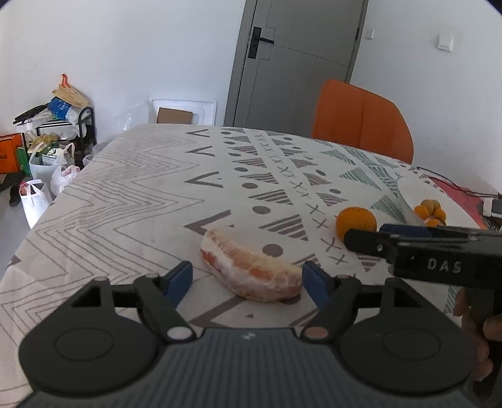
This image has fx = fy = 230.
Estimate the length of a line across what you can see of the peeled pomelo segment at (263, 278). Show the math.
True span ≈ 8.0 cm
Endpoints: (199, 248), (299, 295)
Apparent span = √((299 - 199)² + (295 - 248)²) = 110 px
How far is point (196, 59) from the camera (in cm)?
126.5
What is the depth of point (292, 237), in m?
0.212
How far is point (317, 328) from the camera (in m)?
0.062
